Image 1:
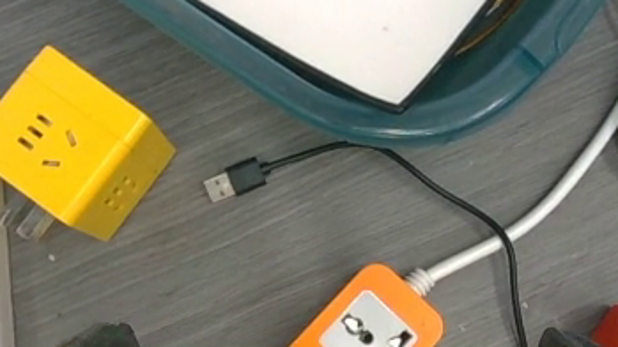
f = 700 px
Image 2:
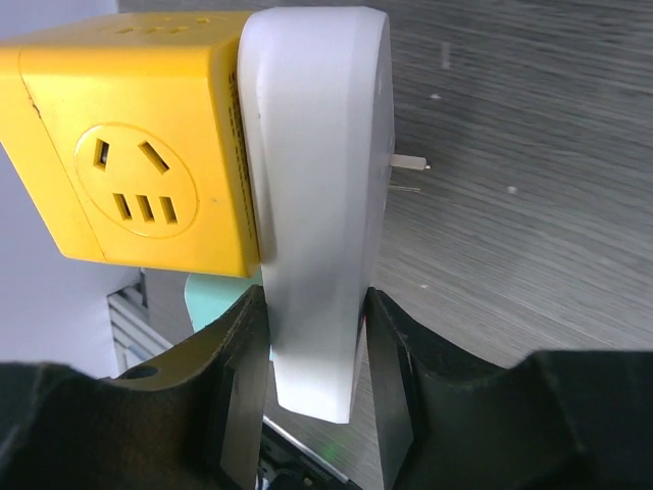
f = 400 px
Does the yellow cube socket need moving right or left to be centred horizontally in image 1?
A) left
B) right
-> B) right
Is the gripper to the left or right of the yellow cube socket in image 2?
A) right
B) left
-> A) right
